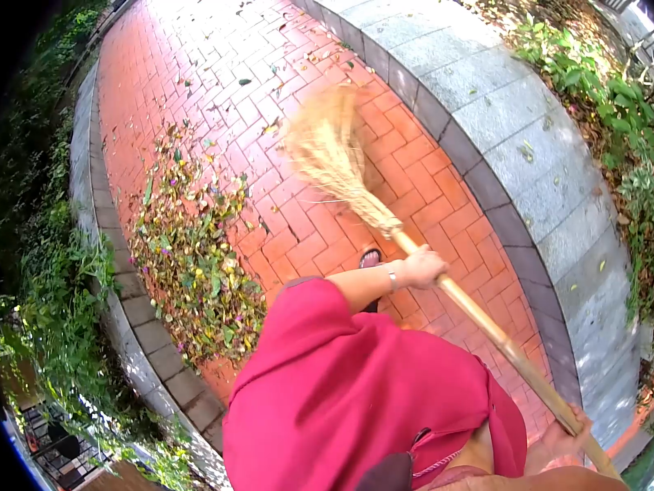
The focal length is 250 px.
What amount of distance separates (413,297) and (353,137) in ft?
2.503

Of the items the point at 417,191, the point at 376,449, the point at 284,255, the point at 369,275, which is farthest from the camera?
the point at 284,255

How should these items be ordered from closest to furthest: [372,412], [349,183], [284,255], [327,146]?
[372,412] → [349,183] → [327,146] → [284,255]

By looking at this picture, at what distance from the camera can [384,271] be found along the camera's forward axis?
0.426 metres

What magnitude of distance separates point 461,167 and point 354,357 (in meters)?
1.098

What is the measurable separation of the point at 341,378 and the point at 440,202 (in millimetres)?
1077

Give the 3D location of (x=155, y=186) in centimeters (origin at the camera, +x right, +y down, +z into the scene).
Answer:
(-118.2, -41.1, 140.2)

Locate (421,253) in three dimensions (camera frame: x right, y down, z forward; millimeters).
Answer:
(190, 14, 483)

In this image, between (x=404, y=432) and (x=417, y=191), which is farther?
(x=417, y=191)

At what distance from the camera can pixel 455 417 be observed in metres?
0.156

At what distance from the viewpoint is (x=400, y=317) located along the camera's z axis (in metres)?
1.151

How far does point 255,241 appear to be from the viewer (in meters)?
1.244

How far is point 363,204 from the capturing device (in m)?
0.654

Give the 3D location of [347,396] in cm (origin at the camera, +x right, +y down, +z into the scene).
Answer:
(1.2, 10.4, 15.3)

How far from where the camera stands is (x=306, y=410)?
5.46 inches

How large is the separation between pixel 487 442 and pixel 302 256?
1082mm

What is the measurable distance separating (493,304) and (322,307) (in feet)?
3.920

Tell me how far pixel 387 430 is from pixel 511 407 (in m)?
0.187

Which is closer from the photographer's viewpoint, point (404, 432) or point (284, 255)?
point (404, 432)

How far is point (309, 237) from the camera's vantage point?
1.192 m

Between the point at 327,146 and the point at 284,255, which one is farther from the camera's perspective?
the point at 284,255

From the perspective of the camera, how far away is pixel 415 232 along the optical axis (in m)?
1.093

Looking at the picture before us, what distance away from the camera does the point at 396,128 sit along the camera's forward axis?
1.090 m
